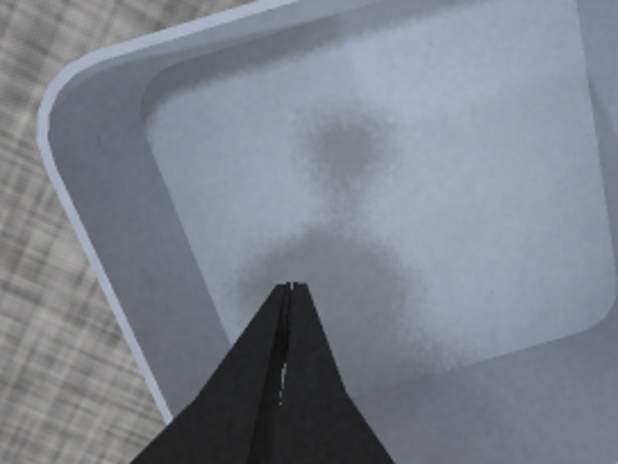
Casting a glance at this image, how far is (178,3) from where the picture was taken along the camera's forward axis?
204 mm

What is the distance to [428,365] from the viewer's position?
0.270 metres

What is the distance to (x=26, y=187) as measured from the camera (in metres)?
0.237

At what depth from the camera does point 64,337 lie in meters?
0.267

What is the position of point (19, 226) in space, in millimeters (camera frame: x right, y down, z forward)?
(-148, -6, 244)

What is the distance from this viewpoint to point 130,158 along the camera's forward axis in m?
0.202

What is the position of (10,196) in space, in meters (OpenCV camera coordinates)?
(-0.150, -0.021, 0.238)

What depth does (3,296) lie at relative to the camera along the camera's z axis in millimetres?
258

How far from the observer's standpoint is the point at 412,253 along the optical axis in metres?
0.245

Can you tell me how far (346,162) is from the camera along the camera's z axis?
0.227 m

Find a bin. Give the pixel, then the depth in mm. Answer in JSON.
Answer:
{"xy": [448, 192], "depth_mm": 232}
